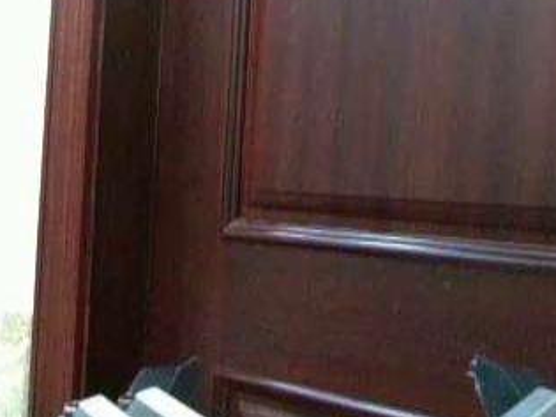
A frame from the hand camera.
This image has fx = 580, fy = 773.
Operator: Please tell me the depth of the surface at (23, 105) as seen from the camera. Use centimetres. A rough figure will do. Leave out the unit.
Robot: 79
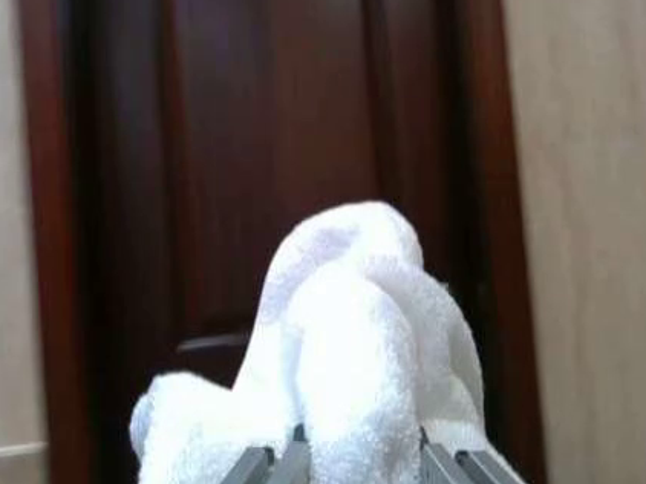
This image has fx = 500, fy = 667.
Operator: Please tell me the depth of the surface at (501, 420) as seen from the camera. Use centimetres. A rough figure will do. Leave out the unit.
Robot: 84
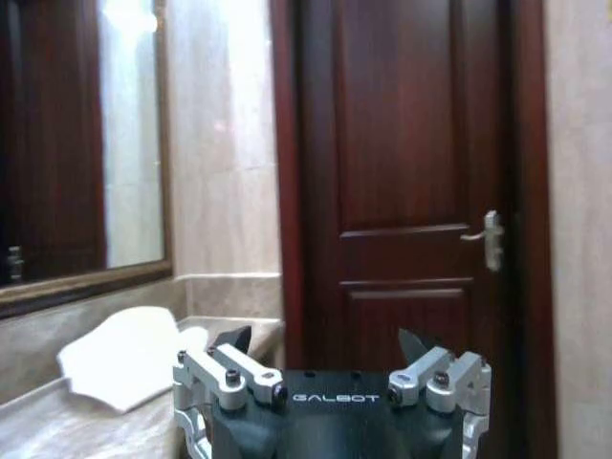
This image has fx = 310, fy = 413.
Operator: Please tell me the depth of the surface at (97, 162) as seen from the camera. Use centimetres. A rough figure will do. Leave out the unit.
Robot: 126
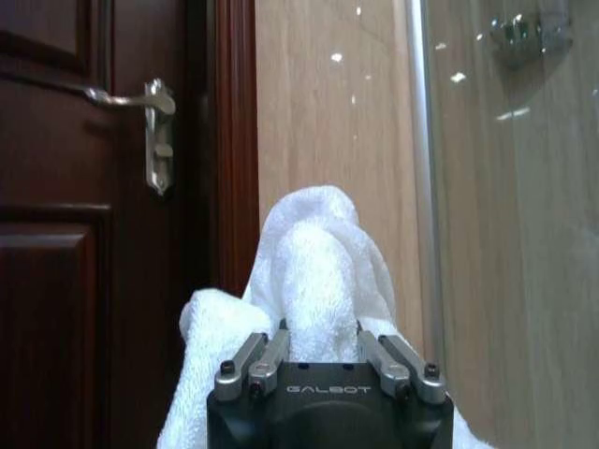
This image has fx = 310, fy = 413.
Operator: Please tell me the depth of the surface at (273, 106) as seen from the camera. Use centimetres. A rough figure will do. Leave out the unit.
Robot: 55
